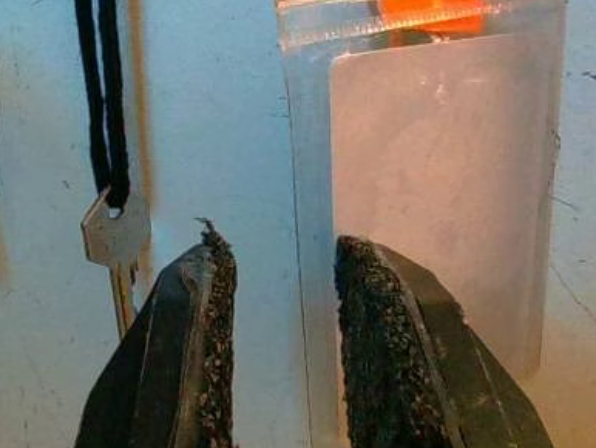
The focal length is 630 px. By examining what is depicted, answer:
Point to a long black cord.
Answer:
(116, 155)

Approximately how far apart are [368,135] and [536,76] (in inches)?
1.19

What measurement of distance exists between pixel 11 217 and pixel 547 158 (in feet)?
0.446

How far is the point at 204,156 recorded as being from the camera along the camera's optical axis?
139 mm

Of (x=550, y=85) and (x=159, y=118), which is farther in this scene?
(x=159, y=118)

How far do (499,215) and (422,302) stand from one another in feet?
0.136

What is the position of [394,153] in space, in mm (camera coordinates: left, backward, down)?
(-18, -118, -13)

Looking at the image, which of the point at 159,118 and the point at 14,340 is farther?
the point at 14,340

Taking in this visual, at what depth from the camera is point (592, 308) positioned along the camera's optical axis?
0.412ft

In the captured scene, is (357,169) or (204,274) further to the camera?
(357,169)

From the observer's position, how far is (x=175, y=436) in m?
0.069

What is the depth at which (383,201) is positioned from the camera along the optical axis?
0.396ft

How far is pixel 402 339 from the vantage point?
0.269 ft

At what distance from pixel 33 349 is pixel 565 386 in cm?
14.5

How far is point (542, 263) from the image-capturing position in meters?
0.125

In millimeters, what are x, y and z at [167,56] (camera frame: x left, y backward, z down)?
(29, -134, -37)

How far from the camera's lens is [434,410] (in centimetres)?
7.4

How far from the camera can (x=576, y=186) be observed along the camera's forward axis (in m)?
0.120
